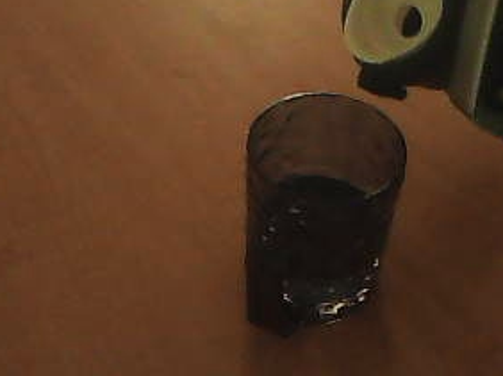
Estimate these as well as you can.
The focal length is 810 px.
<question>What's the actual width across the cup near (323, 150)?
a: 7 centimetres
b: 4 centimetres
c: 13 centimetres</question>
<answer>a</answer>
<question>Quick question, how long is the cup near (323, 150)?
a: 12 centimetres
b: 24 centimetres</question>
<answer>a</answer>
